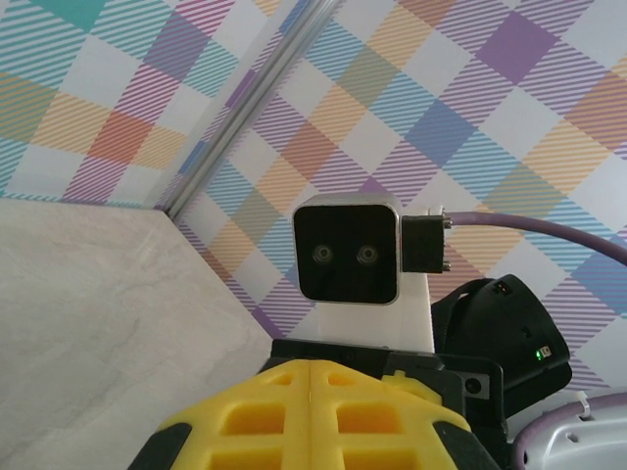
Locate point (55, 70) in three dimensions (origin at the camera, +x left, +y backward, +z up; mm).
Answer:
(327, -493, 214)

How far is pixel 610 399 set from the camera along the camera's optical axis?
0.859 feet

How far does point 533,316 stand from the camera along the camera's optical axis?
205 millimetres

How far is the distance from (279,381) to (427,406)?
0.030m

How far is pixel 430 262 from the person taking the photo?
0.478 feet

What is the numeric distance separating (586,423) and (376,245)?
21.9 cm

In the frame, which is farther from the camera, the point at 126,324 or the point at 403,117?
the point at 403,117

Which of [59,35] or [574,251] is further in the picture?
[574,251]

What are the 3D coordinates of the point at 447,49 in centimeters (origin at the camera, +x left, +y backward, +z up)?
(-24.6, -67.3, 33.0)

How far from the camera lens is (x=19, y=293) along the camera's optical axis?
43.2 centimetres

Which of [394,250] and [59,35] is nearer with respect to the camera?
[394,250]

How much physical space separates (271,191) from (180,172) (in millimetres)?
202

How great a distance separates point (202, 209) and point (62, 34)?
0.442m

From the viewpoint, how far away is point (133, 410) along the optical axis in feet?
1.360

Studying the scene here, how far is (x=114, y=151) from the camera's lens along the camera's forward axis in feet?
2.134

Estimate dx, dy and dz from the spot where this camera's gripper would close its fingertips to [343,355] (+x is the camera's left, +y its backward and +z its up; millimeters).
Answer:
(-14, -63, -13)

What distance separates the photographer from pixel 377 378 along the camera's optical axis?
5.84 inches

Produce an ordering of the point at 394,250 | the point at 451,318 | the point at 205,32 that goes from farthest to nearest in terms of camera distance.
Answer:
the point at 205,32 > the point at 451,318 > the point at 394,250

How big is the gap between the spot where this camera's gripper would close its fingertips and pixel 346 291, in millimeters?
67

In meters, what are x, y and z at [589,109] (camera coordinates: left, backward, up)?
(-0.439, -0.593, 0.198)

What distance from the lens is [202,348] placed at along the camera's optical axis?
569mm

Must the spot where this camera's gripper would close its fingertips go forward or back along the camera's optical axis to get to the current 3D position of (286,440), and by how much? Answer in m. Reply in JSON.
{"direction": "back", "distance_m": 0.034}

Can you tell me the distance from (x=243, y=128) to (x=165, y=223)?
257 mm

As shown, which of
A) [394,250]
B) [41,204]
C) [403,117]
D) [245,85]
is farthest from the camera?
[245,85]

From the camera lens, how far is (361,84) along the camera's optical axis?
2.397 feet

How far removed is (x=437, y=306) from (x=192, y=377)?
15.18 inches

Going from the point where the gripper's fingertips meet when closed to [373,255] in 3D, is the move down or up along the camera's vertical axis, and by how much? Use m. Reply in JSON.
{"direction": "up", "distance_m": 0.028}
